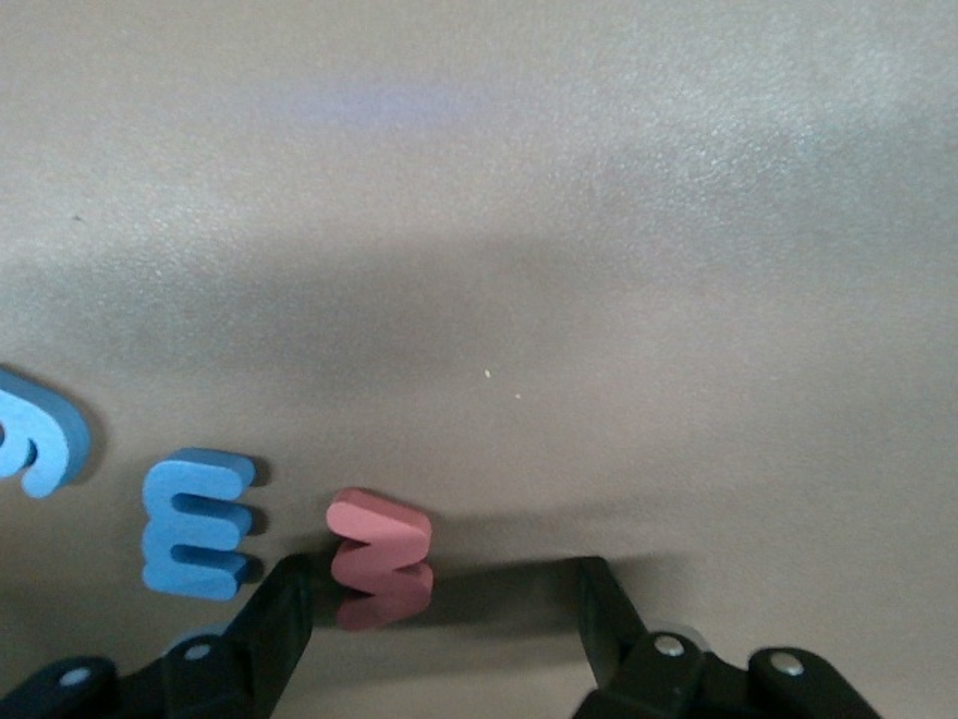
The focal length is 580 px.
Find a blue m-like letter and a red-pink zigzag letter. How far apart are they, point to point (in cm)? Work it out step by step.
Blue m-like letter: pixel (193, 520), depth ≈ 14.0 cm
Red-pink zigzag letter: pixel (380, 559), depth ≈ 14.1 cm
Difference across the image ≈ 4.6 cm
Depth difference = 14.1 − 14.0 = 0.1 cm
Straight-line distance = √(difference across the image² + depth difference²) = √(4.6² + 0.1²) = 4.6 cm
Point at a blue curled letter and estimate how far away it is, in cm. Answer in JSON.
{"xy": [39, 435], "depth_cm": 13.6}
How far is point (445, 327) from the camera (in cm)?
13.4
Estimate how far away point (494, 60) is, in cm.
12.1
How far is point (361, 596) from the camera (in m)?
0.146
